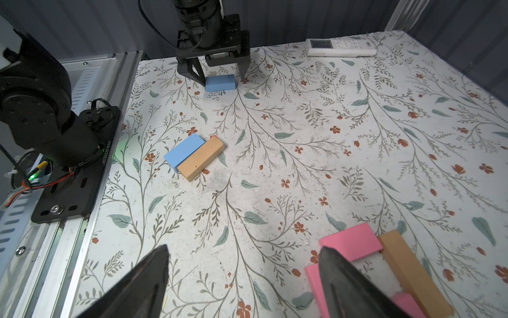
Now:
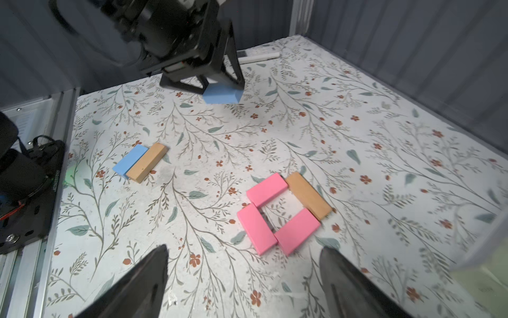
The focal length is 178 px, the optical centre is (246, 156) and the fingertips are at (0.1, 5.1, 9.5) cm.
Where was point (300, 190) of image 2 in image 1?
[401, 262]
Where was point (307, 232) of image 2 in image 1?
out of view
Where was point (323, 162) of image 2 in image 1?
[434, 225]
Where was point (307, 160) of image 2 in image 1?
[408, 214]
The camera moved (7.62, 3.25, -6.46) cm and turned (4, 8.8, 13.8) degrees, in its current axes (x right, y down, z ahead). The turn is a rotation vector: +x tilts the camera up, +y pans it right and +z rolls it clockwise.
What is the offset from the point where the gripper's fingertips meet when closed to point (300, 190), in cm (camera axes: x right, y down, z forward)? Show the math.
Same point in image 1: (401, 262)
Lens distortion: small
Without the rotation = (401, 262) rotated by (-4, -8.8, -13.8) degrees = (382, 231)
Shift in x = 382 - 300 = 82 px
Pixels from centre = 382 - 246 = 136 px
Depth = (focal length * move right - pixels from centre * move ahead) / shift = (178 * 7.62 - 136 * (-6.46)) / 82 = (1356.36 - (-878.56)) / 82 = 2234.92 / 82 = 27.3 cm
Right of the camera ≈ 8.3 cm
Down from the camera ≈ 4.9 cm
Offset = (right, down, depth) - fingertips = (8.3, 4.9, 27.3) - (0.1, 5.1, 9.5) = (8.2, -0.2, 17.8) cm
Between the fingers? no
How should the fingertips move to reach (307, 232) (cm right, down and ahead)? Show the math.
Same point in image 1: out of view, so can't triangulate
Estimated depth ≈ 23.8 cm
Right of the camera ≈ 8.3 cm
Down from the camera ≈ 9.5 cm
Offset = (right, down, depth) - fingertips = (8.3, 9.5, 23.8) - (0.1, 5.1, 9.5) = (8.2, 4.4, 14.3) cm
Between the fingers? no
